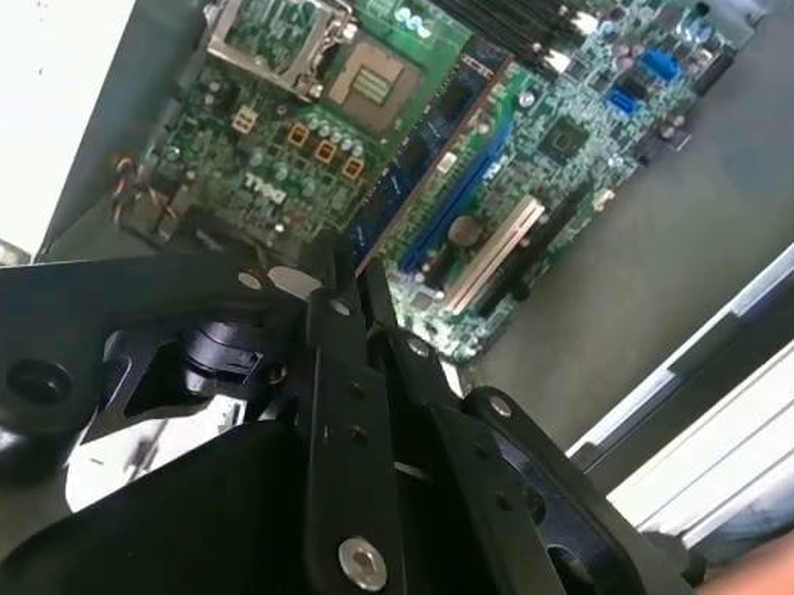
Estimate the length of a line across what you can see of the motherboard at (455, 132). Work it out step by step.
True size ≈ 25.1 cm
Edges: (213, 1), (601, 211)
Apparent size = √((601 − 213)² + (211 − 1)²) = 441 px
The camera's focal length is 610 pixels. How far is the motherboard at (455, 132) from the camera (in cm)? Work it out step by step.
Depth = focal length × true size / apparent size = 610 × 25.1 / 441 = 34.7 cm
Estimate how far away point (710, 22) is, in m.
0.316
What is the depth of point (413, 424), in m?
0.099
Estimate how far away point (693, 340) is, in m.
0.234
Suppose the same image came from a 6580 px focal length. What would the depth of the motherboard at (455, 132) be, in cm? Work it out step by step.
Depth = focal length × true size / apparent size = 6580 × 25.1 / 441 = 374.5 cm
